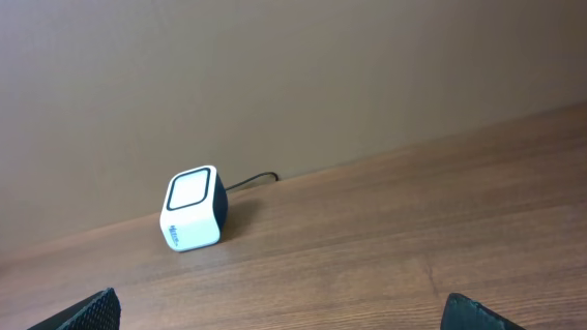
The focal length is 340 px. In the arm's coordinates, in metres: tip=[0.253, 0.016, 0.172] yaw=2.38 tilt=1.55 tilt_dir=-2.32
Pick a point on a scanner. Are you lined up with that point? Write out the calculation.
Scanner: pixel (194, 210)
Spot straight below the gripper: below the image
Error right in the image ≈ -0.181 m
Error up in the image ≈ 0.362 m
Image right, in the arm's axes = (cos(yaw), sin(yaw)) = (cos(2.38), sin(2.38)) = (-0.724, 0.690)
Image up, in the arm's axes = (-sin(yaw), cos(yaw)) = (-0.690, -0.724)
Move = error right · image right + error up · image up = -0.181 · (-0.724, 0.690) + 0.362 · (-0.690, -0.724) = (-0.119, -0.387) m
Target = tip + move = (0.253, 0.016) + (-0.119, -0.387) = (0.134, -0.371) m
Length of the move = √((-0.119)² + (-0.387)²) = 0.405 m
Lined up (within 0.02 m)? 0.405 ≥ 0.02, so no
